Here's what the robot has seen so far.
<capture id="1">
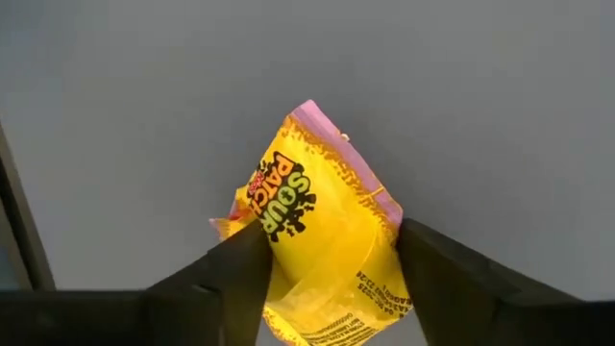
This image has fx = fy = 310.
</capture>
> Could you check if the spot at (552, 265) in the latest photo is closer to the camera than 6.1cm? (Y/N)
N
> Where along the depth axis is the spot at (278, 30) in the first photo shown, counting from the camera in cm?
About 9.0cm
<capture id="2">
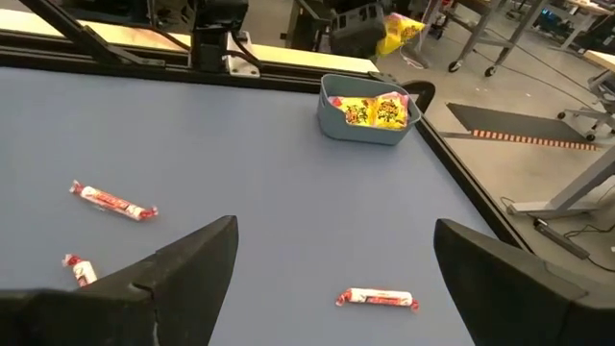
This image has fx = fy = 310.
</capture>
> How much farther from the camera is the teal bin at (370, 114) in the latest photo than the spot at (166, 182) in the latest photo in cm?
About 14.5cm
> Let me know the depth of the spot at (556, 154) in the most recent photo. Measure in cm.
About 263.1cm
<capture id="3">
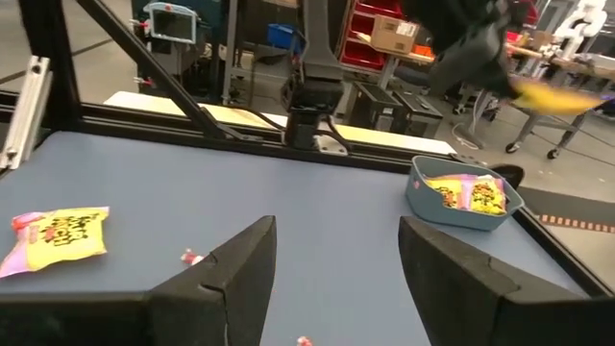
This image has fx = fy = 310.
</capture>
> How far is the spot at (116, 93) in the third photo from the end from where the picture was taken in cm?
About 9.9cm
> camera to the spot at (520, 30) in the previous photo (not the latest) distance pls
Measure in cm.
About 346.5cm
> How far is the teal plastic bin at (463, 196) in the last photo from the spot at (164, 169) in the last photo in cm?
About 42.3cm
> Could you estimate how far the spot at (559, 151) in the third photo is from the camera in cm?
About 353.6cm
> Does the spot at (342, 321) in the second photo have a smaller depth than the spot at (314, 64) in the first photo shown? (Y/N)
N
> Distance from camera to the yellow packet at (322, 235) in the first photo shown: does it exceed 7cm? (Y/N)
Y
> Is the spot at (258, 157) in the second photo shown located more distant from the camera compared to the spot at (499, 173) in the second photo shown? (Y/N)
N
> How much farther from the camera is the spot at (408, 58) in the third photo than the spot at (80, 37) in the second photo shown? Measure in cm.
225.7cm
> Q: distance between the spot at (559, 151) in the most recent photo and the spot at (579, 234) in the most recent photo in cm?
About 173.3cm
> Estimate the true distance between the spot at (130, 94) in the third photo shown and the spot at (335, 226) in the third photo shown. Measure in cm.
About 48.8cm
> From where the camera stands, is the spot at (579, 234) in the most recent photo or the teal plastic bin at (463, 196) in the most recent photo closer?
The teal plastic bin at (463, 196) in the most recent photo
